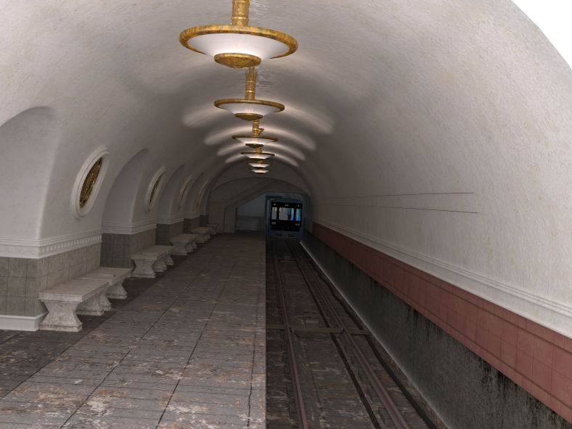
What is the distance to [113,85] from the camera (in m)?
8.25

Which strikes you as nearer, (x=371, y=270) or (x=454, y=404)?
(x=454, y=404)

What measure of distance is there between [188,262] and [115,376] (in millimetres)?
11803

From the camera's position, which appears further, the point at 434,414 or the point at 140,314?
the point at 140,314

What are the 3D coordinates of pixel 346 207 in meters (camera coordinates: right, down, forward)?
(1.84, -0.21, 19.68)

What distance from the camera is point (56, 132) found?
25.8ft

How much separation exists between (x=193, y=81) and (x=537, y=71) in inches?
262

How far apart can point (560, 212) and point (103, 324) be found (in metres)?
6.46

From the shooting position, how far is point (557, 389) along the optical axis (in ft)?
18.4

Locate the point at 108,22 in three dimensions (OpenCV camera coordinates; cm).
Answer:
(-176, -191, 625)

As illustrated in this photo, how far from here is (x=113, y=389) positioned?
628 cm

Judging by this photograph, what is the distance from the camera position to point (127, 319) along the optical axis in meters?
9.71

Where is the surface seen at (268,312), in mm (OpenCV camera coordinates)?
(-454, 2588, 17001)

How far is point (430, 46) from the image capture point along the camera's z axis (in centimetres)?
597

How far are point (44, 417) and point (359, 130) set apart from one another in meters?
7.80

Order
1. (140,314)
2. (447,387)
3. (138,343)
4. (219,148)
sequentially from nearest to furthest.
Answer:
1. (138,343)
2. (447,387)
3. (140,314)
4. (219,148)

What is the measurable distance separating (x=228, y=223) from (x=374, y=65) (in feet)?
93.0

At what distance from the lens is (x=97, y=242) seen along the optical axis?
11515mm

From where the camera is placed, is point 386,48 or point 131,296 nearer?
point 386,48

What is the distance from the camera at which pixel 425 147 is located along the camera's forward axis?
8.63 m

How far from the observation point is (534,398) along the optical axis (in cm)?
626

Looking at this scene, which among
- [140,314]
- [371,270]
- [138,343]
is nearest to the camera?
[138,343]

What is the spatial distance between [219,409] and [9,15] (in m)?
3.84
